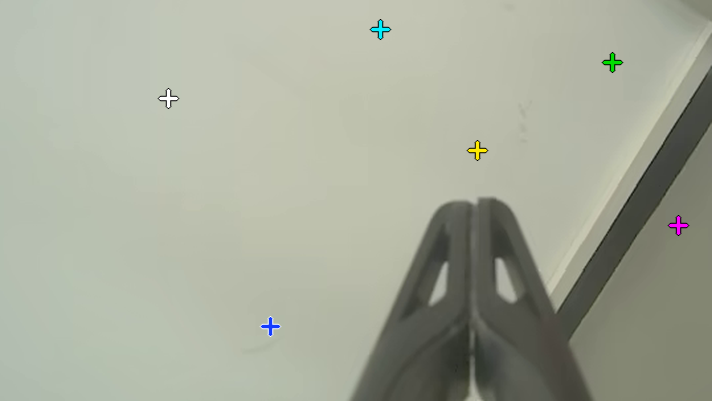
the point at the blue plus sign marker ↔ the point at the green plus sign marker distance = 443 mm
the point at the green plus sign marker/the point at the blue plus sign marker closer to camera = The point at the green plus sign marker
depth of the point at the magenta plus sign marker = 640 mm
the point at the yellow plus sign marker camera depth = 640 mm
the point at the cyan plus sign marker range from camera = 583 mm
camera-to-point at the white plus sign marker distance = 599 mm
